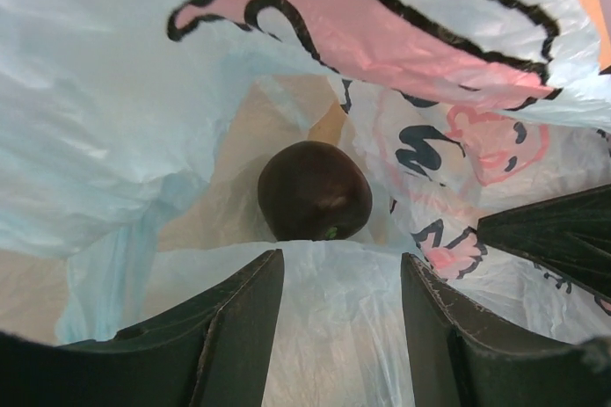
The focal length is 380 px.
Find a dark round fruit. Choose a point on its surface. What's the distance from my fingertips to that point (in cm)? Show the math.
Where the fingertips would meet: at (340, 261), depth ≈ 14.8 cm
Dark round fruit: at (315, 199), depth ≈ 20.8 cm
Forward = object depth − fingertip depth = 20.8 − 14.8 = 6.0 cm
Right of the fingertips ≈ -1.7 cm
Down from the fingertips ≈ -2.4 cm
Distance = √(forward² + right² + down²) = √(6.0² + (-1.7)² + (-2.4)²) = 6.7 cm
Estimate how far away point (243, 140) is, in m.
0.230
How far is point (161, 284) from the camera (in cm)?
20.1
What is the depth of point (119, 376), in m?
0.046
